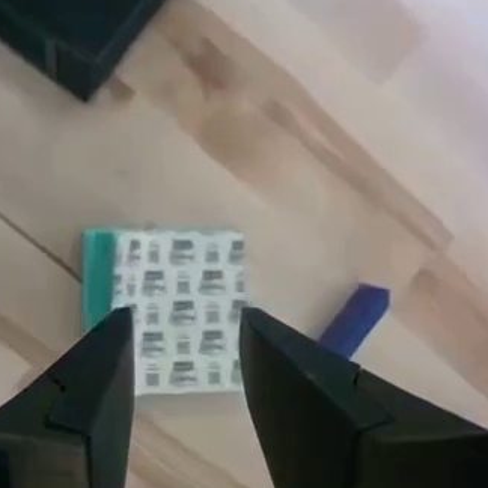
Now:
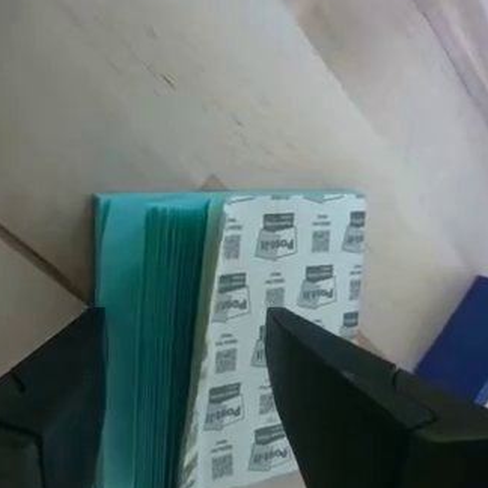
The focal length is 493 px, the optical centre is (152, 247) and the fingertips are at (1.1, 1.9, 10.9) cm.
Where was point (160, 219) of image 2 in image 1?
[110, 241]
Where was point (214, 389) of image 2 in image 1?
[146, 333]
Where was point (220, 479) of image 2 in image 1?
[151, 387]
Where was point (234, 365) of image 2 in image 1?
[157, 321]
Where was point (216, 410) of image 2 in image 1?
[148, 346]
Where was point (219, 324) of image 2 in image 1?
[147, 297]
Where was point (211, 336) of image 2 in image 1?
[142, 303]
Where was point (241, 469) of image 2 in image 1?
[164, 383]
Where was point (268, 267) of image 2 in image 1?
[178, 269]
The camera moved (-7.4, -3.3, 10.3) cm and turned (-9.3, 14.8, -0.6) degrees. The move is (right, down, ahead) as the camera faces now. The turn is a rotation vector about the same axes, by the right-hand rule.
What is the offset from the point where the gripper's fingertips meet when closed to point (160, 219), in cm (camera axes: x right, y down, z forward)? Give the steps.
Match in image 1: (110, 241)
Lens distortion: small
Without the rotation = (110, 241) rotated by (9.3, -14.8, 0.6) degrees = (-26, 156)
Shift in x = -26 - 160 = -186 px
Pixels from centre = -26 - 152 = -178 px
Depth = (focal length * move right - pixels from centre * move ahead) / shift = (493 * (-7.4) - (-178) * 10.3) / (-186) = (-3648.2 - (-1833.4)) / (-186) = -1814.8 / (-186) = 9.8 cm
Right of the camera = (x - centre x) * depth / focal length = (160 - 152) * 9.8 / 493 = 0.2 cm
Down from the camera = (y - centre y) * depth / focal length = (219 - 247) * 9.8 / 493 = -0.6 cm
Offset = (right, down, depth) - fingertips = (0.2, -0.6, 9.8) - (1.1, 1.9, 10.9) = (-0.9, -2.5, -1.1) cm
Between the fingers? no
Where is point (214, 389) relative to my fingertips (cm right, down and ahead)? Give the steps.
Match in image 1: (146, 333)
Lens distortion: small
Without the rotation = (146, 333) rotated by (9.3, -14.8, 0.6) degrees = (16, 253)
Shift in x = 16 - 214 = -198 px
Pixels from centre = 16 - 152 = -136 px
Depth = (focal length * move right - pixels from centre * move ahead) / shift = (493 * (-7.4) - (-136) * 10.3) / (-198) = (-3648.2 - (-1400.8)) / (-198) = -2247.4 / (-198) = 11.4 cm
Right of the camera = (x - centre x) * depth / focal length = (214 - 152) * 11.4 / 493 = 1.4 cm
Down from the camera = (y - centre y) * depth / focal length = (389 - 247) * 11.4 / 493 = 3.3 cm
Offset = (right, down, depth) - fingertips = (1.4, 3.3, 11.4) - (1.1, 1.9, 10.9) = (0.3, 1.4, 0.5) cm
Between the fingers? maybe
